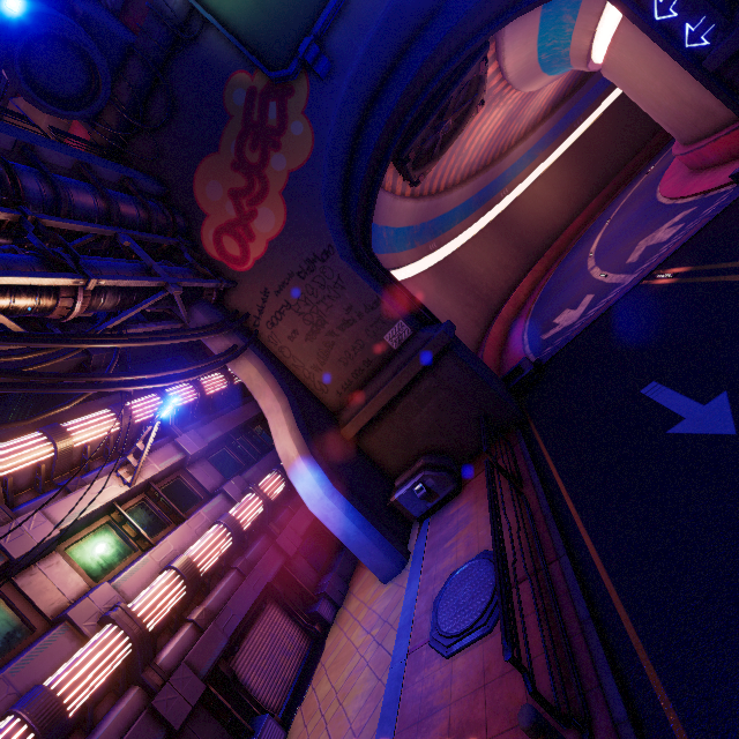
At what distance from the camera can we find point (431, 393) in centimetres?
1278

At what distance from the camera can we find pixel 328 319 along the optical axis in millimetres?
13633

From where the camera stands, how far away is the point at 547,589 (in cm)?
575

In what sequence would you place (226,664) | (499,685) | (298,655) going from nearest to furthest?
(499,685) < (226,664) < (298,655)

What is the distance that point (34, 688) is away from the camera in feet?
20.3

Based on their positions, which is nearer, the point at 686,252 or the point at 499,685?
the point at 499,685

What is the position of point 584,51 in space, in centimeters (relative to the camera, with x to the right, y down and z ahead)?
(1088, -1608, 1867)

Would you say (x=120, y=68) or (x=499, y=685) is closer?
(x=499, y=685)

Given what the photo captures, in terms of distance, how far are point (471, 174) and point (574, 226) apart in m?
14.7

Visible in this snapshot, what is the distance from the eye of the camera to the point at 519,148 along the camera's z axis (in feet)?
126

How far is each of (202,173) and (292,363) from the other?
7746 mm

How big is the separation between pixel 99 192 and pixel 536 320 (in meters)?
22.5

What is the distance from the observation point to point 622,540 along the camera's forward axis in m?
5.72

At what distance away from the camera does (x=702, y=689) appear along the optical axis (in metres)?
3.66

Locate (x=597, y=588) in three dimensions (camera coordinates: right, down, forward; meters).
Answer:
(3.36, 3.22, 5.44)

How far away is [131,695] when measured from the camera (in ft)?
24.6

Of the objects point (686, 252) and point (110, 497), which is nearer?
point (110, 497)

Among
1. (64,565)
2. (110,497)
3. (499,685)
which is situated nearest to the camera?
(499,685)

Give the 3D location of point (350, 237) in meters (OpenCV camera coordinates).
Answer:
(-0.79, -5.48, 15.30)

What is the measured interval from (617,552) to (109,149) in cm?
1857

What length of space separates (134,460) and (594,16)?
2424cm

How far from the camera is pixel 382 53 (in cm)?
1257

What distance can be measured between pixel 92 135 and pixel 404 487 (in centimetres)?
1743
